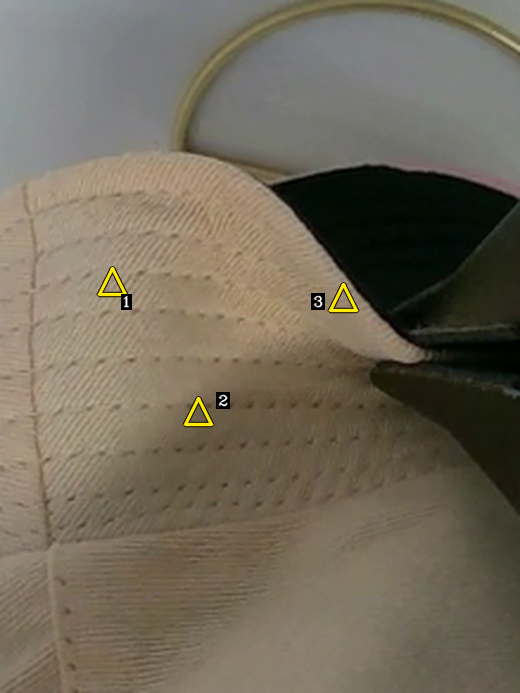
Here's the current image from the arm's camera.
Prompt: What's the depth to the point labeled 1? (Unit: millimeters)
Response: approx. 157 millimetres

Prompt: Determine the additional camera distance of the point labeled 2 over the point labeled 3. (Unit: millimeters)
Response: approx. 23 millimetres

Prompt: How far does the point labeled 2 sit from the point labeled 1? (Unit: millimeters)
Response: approx. 26 millimetres

